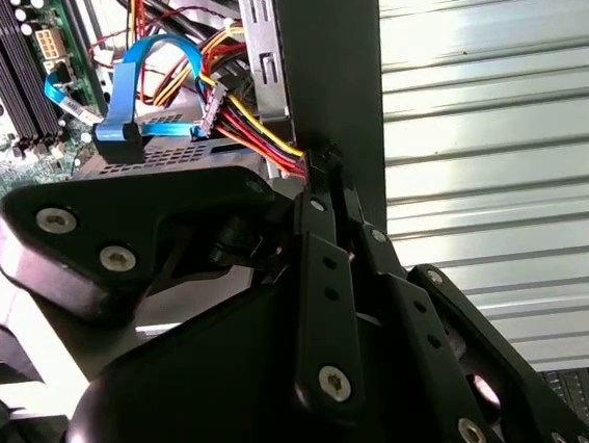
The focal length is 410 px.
(1) From this vantage point, how far off is the point at (234,419)?
A: 40 mm
B: 61 mm
Solution: B
(2) How far off is the point at (168,338) from whoever took this picture?
A: 42 mm
B: 69 mm
C: 26 mm
Solution: B
(3) How far is the point at (214,152) from where the picture was taken?
A: 719 mm
B: 333 mm
C: 490 mm
D: 227 mm
Solution: D
